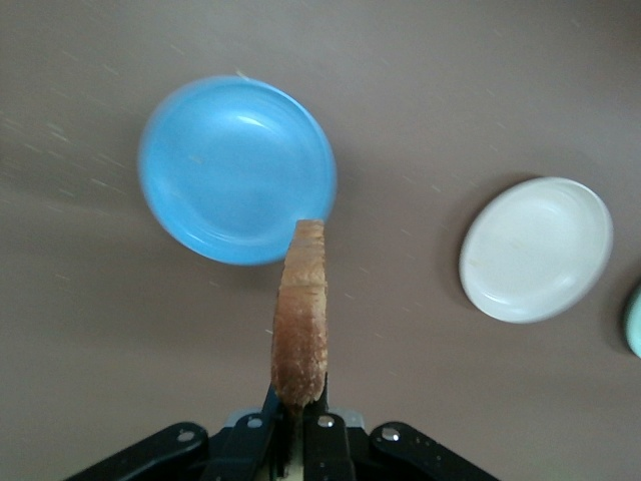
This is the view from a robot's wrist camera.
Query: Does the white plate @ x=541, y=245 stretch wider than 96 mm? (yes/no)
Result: yes
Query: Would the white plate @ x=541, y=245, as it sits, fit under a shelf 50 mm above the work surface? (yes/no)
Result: yes
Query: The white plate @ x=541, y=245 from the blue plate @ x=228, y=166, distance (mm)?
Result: 408 mm
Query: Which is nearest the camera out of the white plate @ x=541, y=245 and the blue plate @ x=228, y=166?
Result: the blue plate
